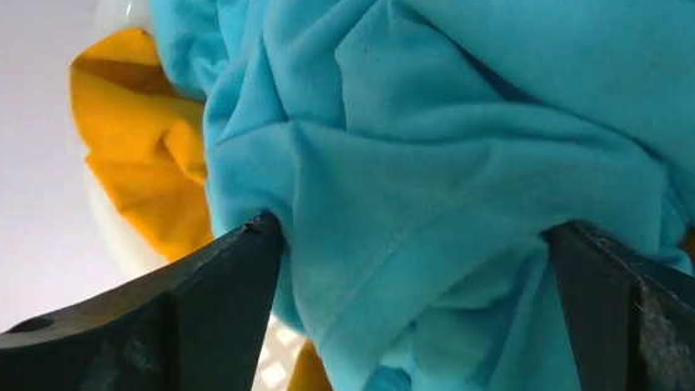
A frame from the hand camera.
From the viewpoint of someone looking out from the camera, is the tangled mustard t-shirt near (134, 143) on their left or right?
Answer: left
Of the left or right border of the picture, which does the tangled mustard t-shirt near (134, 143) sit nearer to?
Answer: left
